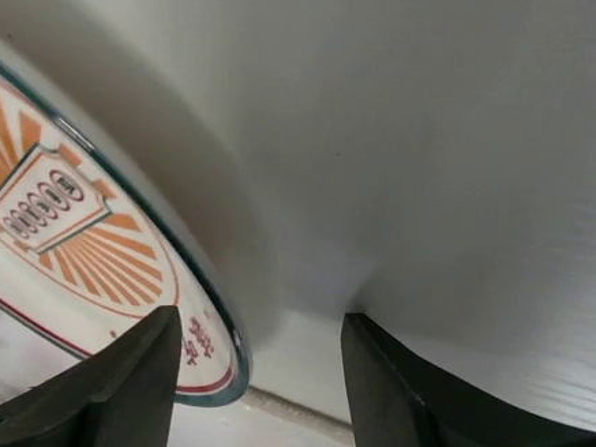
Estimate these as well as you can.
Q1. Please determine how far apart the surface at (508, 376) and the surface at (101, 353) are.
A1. ~0.093 meters

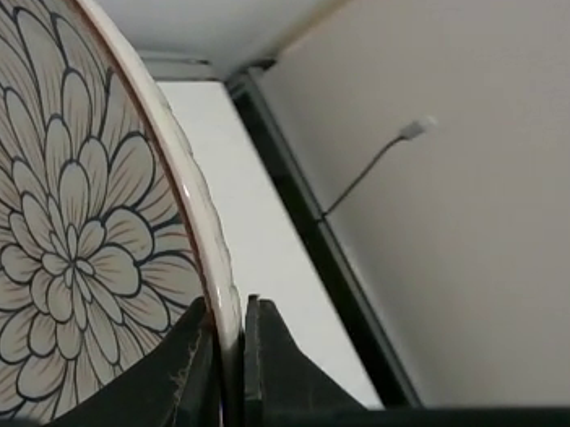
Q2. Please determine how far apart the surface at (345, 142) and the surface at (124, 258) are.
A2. ~0.929 meters

